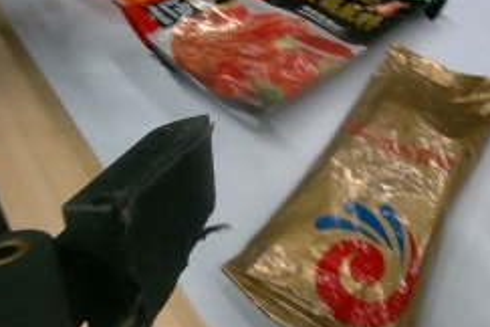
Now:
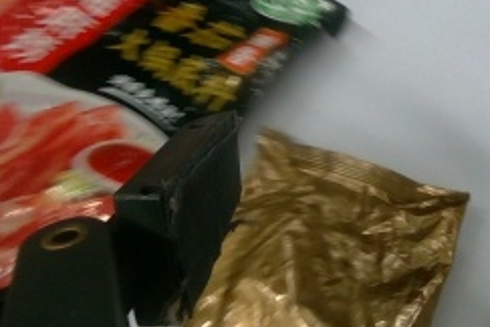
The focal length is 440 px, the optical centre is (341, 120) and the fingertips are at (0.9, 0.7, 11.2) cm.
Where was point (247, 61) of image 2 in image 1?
[386, 9]
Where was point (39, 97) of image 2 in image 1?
[258, 7]
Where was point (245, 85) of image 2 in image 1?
[384, 22]
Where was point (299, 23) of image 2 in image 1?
out of view
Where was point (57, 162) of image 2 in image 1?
[273, 35]
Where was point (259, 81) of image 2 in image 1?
[393, 20]
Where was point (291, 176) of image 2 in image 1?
[407, 71]
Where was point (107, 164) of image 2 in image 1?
[304, 40]
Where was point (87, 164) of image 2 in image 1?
[292, 38]
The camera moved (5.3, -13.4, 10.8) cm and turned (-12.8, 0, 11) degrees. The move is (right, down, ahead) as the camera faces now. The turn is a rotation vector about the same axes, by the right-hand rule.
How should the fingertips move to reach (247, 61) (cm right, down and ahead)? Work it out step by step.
In image 1: (386, 9)
Lens distortion: small
Without the rotation = (386, 9) rotated by (12.8, 0, -11) degrees = (356, -111)
Parallax in y = -111 - 61 = -172 px
Pixels from centre = -111 - 120 = -231 px
Depth = (focal length * move down - pixels from centre * move ahead) / parallax = (440 * (-13.4) - (-231) * 10.8) / (-172) = (-5896 - (-2494.8)) / (-172) = -3401.2 / (-172) = 19.8 cm
Right of the camera = (x - centre x) * depth / focal length = (247 - 341) * 19.8 / 440 = -4.2 cm
Down from the camera = (y - centre y) * depth / focal length = (61 - 120) * 19.8 / 440 = -2.7 cm
From the fingertips = (right, down, depth) - fingertips = (-4.2, -2.7, 19.8) - (0.9, 0.7, 11.2) = (-5.1, -3.4, 8.6) cm
Would closing now pinch that exact spot? no
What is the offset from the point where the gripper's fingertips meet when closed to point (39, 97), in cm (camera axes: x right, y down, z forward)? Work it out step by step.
In image 1: (258, 7)
Lens distortion: small
Without the rotation = (258, 7) rotated by (12.8, 0, -11) degrees = (219, -85)
Parallax in y = -85 - 97 = -182 px
Pixels from centre = -85 - 120 = -205 px
Depth = (focal length * move down - pixels from centre * move ahead) / parallax = (440 * (-13.4) - (-205) * 10.8) / (-182) = (-5896 - (-2214)) / (-182) = -3682 / (-182) = 20.2 cm
Right of the camera: about -14.0 cm
Down from the camera: about -1.1 cm
From the fingertips = (right, down, depth) - fingertips = (-14.0, -1.1, 20.2) - (0.9, 0.7, 11.2) = (-14.9, -1.8, 9.0) cm
Would closing now pinch that exact spot? no
